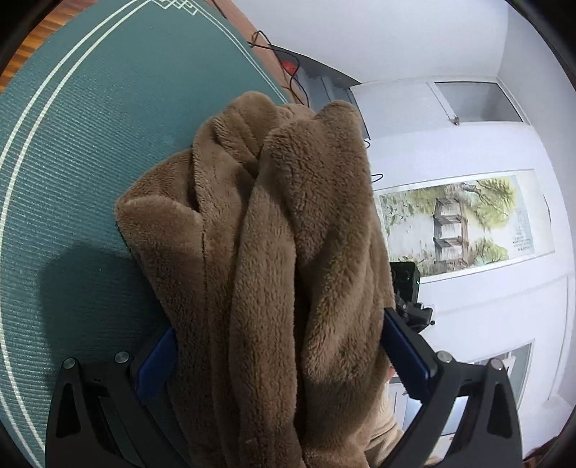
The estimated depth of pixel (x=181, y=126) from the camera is 5.0 in.
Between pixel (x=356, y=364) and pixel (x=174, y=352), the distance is 3.2 in.
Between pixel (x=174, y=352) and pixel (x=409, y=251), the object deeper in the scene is pixel (x=409, y=251).
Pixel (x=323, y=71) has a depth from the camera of 63.4 in.
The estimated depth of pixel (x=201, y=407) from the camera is 3.3 in.
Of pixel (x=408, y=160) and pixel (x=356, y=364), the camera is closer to pixel (x=356, y=364).
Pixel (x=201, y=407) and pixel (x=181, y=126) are 6.8 in apart.
